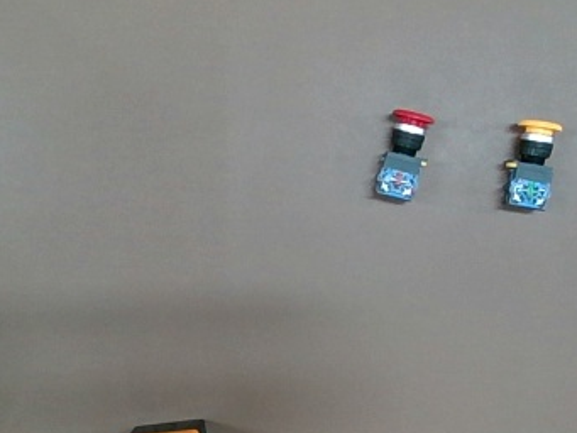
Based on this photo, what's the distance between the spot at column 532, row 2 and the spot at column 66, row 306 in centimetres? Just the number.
51.2
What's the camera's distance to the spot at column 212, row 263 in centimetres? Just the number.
62.0
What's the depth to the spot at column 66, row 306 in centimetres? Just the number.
63.2
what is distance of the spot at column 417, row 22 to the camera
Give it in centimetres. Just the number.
59.9
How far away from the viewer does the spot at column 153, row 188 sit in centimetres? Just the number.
62.2
